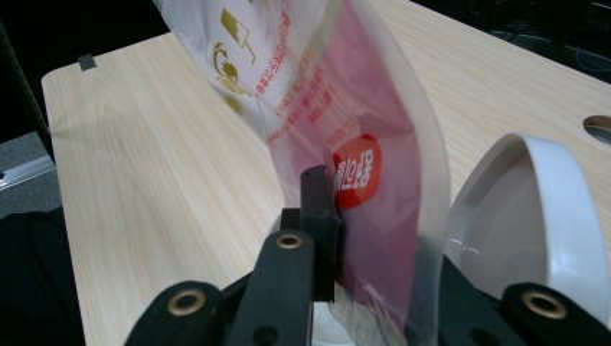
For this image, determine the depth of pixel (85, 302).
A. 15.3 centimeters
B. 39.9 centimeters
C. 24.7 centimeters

C

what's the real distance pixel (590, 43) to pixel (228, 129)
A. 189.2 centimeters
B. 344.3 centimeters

A

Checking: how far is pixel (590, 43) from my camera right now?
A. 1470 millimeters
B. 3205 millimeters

A

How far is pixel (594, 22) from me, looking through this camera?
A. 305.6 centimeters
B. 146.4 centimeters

B

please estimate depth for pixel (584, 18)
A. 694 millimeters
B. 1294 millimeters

B

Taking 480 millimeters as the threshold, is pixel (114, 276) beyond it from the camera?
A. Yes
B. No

B

